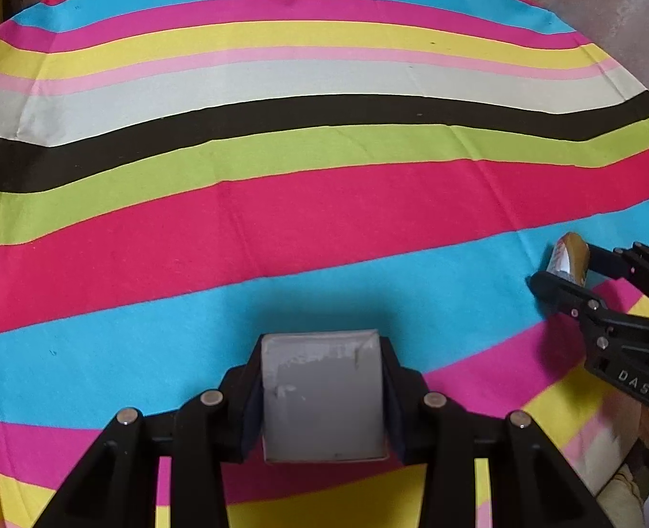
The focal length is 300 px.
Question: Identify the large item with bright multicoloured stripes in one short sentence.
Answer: It is a striped cloth spread out beneath the grippers.

Question: Is the striped cloth @ (273,217) less than 4.2 in out from the lens?
Answer: no

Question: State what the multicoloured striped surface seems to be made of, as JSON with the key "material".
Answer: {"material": "fabric"}

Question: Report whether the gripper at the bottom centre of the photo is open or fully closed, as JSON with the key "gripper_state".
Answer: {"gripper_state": "open"}

